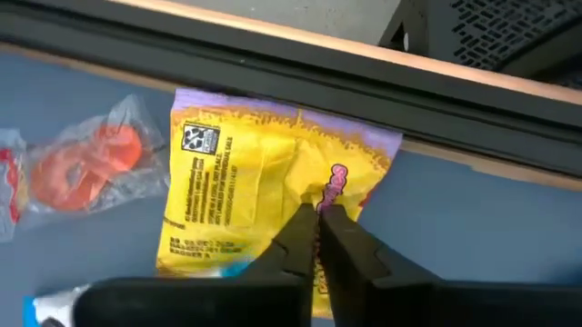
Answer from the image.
1. Give me the depth of the blue-and-white bar at pixel [55, 304]. Give it in mm. Just the number.
109
2. Give me the depth of the tabletop at pixel [473, 237]. Give it in mm. Just the number.
101
3. Give me the depth of the yellow packet at pixel [255, 173]. Give it in mm. Just the number.
100
